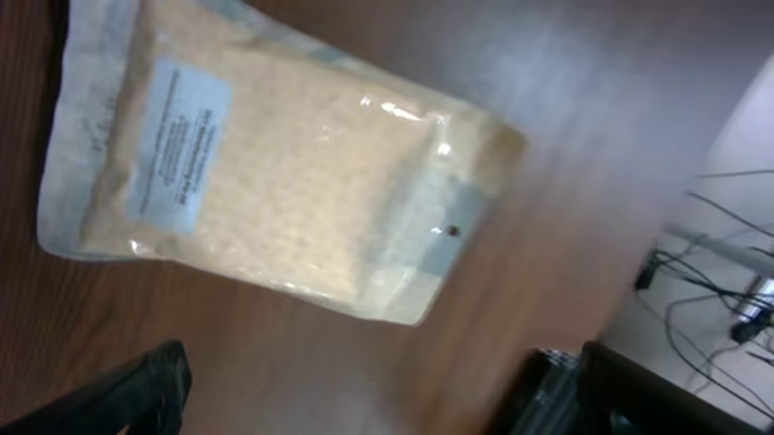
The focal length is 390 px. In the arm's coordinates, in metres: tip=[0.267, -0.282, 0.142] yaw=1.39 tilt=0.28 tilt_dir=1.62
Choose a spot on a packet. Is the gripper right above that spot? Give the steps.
Packet: pixel (286, 170)
Spot straight below the gripper: (317, 193)
Error right in the picture ≈ -0.016 m
Error up in the picture ≈ 0.015 m
Picture right, in the arm's axes = (cos(yaw), sin(yaw)) = (cos(1.39), sin(1.39)) = (0.180, 0.984)
Picture up, in the arm's axes = (-sin(yaw), cos(yaw)) = (-0.984, 0.180)
Move = error right × picture right + error up × picture up = -0.016 × (0.180, 0.984) + 0.015 × (-0.984, 0.180) = (-0.018, -0.013) m
Target = tip + move = (0.267, -0.282) + (-0.018, -0.013) = (0.249, -0.295) m
Length of the move = √((-0.018)² + (-0.013)²) = 0.022 m
Lined up (within 0.02 m)? 0.022 ≥ 0.02, so no
